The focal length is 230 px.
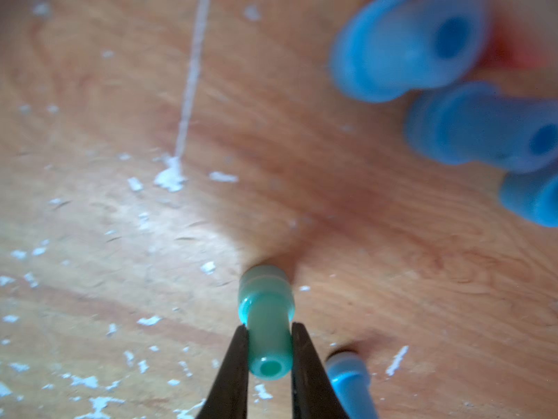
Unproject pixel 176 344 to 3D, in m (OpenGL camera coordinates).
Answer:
(-0.057, -0.070, -0.130)

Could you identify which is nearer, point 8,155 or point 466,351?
point 8,155

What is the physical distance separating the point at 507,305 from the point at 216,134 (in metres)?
0.189

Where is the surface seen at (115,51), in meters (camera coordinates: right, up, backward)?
(-0.053, 0.048, -0.073)

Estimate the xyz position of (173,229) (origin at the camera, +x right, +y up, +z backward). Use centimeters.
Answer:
(-4.6, -0.8, -10.1)

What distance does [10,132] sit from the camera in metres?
0.079

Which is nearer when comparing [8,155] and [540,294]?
[8,155]

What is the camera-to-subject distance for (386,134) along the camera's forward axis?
0.095m

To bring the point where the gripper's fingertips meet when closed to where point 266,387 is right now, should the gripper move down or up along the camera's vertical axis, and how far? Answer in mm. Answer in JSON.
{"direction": "down", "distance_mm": 59}

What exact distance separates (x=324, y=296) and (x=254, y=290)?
44 millimetres

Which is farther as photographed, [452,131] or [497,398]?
[497,398]

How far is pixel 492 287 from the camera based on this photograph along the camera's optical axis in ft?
0.456

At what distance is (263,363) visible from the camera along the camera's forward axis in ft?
0.267

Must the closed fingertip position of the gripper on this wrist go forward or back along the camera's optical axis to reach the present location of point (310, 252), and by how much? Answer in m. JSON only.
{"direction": "forward", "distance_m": 0.018}

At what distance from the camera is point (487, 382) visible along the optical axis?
18.1 cm

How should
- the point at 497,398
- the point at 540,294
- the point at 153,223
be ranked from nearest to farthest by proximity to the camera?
the point at 153,223, the point at 540,294, the point at 497,398

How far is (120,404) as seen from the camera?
0.146m

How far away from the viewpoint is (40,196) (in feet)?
0.291

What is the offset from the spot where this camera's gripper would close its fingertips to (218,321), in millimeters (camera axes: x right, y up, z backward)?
(-30, -7, -30)

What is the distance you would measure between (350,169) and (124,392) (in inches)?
6.98

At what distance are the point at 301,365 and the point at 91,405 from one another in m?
0.157

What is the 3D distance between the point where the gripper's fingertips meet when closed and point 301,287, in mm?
32

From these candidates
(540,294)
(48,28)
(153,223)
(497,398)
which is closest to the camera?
(48,28)

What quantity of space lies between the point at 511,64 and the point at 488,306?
0.128 meters

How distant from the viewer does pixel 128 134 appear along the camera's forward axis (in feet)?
0.274

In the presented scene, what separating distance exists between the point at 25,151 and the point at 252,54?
0.289 feet

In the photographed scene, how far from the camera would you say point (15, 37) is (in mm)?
68
